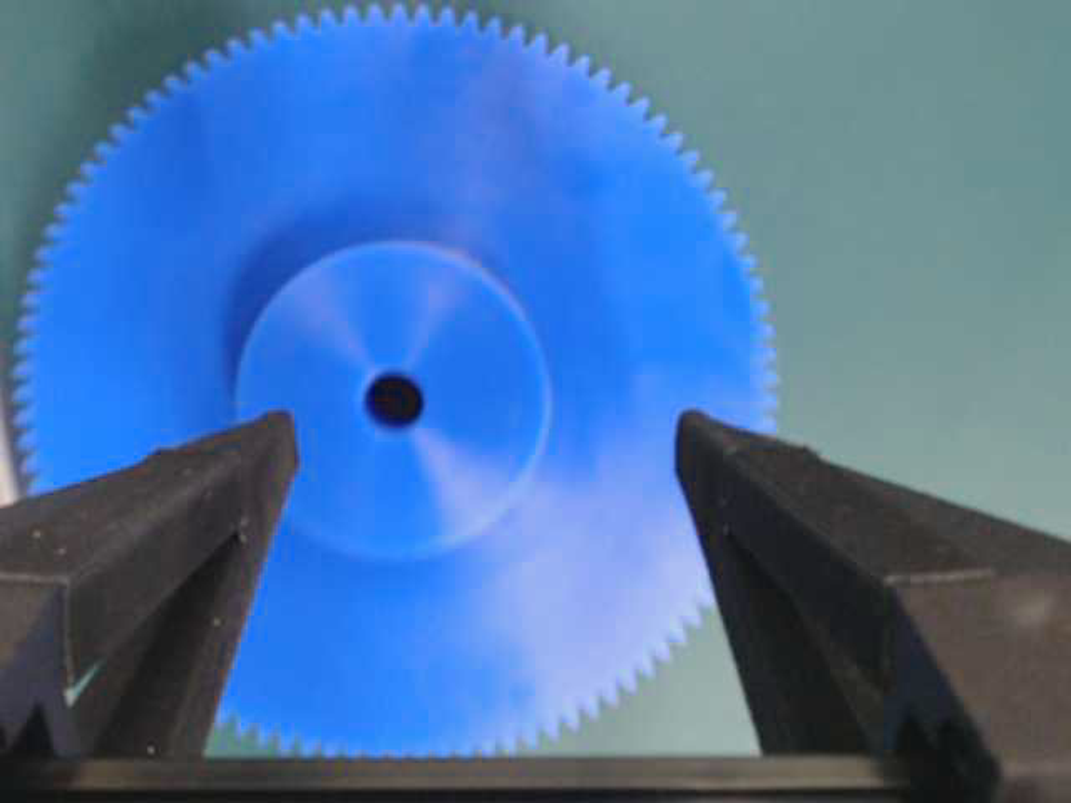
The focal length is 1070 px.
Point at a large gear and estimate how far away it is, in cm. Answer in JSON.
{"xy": [402, 402], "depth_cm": 20.8}
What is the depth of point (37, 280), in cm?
20.7
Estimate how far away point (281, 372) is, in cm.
20.1
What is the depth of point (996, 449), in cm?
22.7
